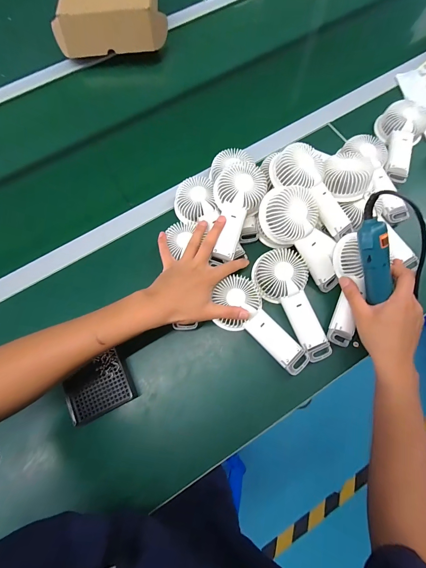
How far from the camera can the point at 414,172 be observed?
20.23 inches

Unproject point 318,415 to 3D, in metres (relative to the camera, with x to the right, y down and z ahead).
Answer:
(0.386, 0.478, 0.963)

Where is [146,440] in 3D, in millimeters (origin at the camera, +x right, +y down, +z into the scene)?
(-97, 228, 385)

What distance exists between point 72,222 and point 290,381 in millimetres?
687

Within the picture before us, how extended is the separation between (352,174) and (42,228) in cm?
69.6

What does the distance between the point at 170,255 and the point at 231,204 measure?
0.129 meters

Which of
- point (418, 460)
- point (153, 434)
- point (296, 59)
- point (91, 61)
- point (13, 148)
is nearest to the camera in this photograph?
point (418, 460)

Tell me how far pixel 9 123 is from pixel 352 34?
43.52 inches

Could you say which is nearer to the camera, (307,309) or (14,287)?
(307,309)

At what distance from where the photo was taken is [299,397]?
15.74 inches

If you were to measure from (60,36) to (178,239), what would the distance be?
573mm

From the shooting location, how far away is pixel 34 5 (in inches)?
29.00

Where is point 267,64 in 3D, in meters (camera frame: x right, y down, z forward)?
(0.166, -0.668, 0.805)

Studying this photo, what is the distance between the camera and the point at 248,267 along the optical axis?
1.489 ft

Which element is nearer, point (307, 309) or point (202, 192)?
point (307, 309)

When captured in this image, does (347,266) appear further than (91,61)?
No

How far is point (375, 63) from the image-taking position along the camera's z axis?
3.284 feet

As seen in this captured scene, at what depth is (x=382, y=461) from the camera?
0.339 m

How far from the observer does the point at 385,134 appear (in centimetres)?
52.0

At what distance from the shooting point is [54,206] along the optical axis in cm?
67.3

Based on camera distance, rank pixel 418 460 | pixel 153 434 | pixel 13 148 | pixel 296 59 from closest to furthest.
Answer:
1. pixel 418 460
2. pixel 153 434
3. pixel 13 148
4. pixel 296 59

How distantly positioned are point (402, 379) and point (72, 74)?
2.938 ft

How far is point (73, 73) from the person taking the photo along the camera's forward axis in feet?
2.057
